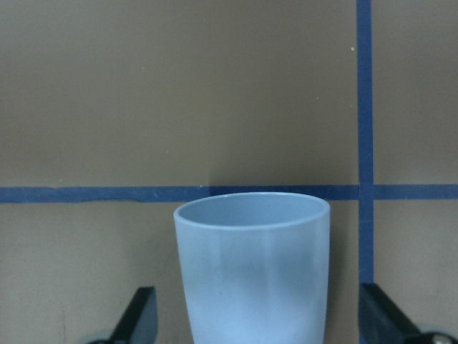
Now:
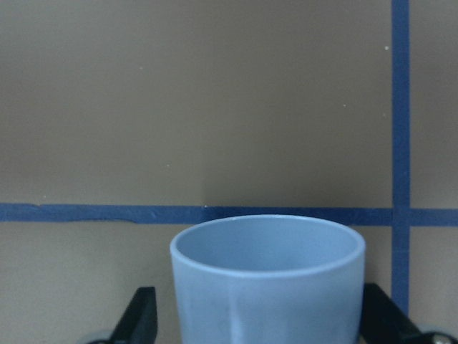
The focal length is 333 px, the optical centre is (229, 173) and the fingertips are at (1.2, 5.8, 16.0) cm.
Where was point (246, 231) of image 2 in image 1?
[235, 206]
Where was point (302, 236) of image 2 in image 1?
[282, 208]
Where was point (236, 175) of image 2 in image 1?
[226, 159]
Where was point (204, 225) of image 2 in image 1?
[199, 201]
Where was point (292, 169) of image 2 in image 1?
[274, 153]
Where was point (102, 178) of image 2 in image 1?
[110, 164]
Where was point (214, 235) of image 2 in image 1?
[208, 209]
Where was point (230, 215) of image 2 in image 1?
[221, 193]
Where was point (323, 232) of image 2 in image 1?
[299, 203]
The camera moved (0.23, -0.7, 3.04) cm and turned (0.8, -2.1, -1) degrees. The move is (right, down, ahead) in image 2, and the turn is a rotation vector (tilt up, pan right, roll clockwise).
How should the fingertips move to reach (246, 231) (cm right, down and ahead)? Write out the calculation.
Same point in image 1: (235, 206)
Lens distortion: small
Without the rotation = (235, 206) rotated by (-0.8, 2.1, 1) degrees = (247, 211)
Shift in y = 211 - 231 = -20 px
Pixels from centre = 211 - 173 = 38 px
Depth = (focal length * move down - pixels from centre * move ahead) / shift = (333 * (-0.7) - 38 * 3.04) / (-20) = (-233.1 - 115.52) / (-20) = -348.62 / (-20) = 17.4 cm
Right of the camera = (x - centre x) * depth / focal length = (246 - 229) * 17.4 / 333 = 0.9 cm
Down from the camera = (y - centre y) * depth / focal length = (231 - 173) * 17.4 / 333 = 3.0 cm
From the fingertips = (right, down, depth) - fingertips = (0.9, 3.0, 17.4) - (1.2, 5.8, 16.0) = (-0.3, -2.8, 1.4) cm
Between the fingers? no
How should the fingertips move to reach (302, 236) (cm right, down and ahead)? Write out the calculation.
Same point in image 1: (282, 208)
Lens distortion: small
Without the rotation = (282, 208) rotated by (-0.8, 2.1, 1) degrees = (294, 214)
Shift in y = 214 - 236 = -22 px
Pixels from centre = 214 - 173 = 41 px
Depth = (focal length * move down - pixels from centre * move ahead) / shift = (333 * (-0.7) - 41 * 3.04) / (-22) = (-233.1 - 124.64) / (-22) = -357.74 / (-22) = 16.3 cm
Right of the camera = (x - centre x) * depth / focal length = (302 - 229) * 16.3 / 333 = 3.6 cm
Down from the camera = (y - centre y) * depth / focal length = (236 - 173) * 16.3 / 333 = 3.1 cm
From the fingertips = (right, down, depth) - fingertips = (3.6, 3.1, 16.3) - (1.2, 5.8, 16.0) = (2.4, -2.7, 0.3) cm
Between the fingers? no
